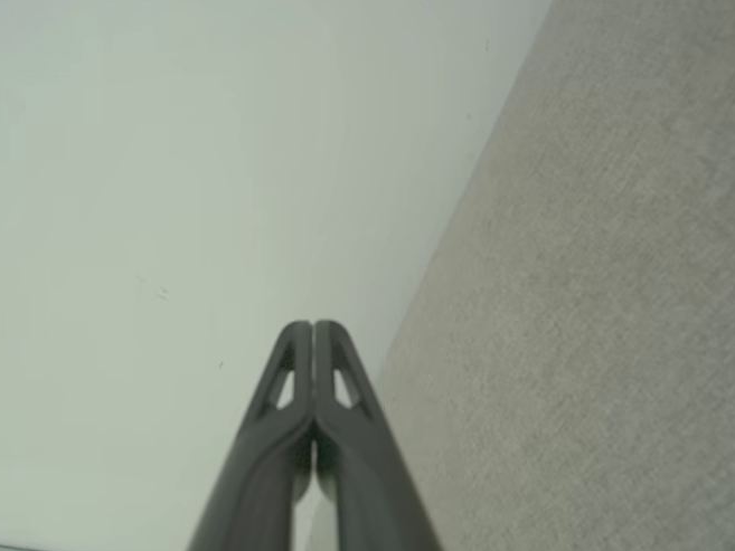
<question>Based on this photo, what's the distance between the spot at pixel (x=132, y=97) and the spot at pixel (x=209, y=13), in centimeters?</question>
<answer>roughly 12.0cm</answer>
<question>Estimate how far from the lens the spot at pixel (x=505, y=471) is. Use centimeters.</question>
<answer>Close to 27.0cm.</answer>
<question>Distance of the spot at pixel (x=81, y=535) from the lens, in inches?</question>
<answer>It's 37.7in away.</answer>
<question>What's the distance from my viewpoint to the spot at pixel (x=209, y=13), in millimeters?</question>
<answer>That's 521mm.</answer>
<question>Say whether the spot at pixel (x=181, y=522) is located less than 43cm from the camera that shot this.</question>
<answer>no</answer>
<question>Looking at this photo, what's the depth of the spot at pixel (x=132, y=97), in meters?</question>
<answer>I'd say 0.557m.</answer>
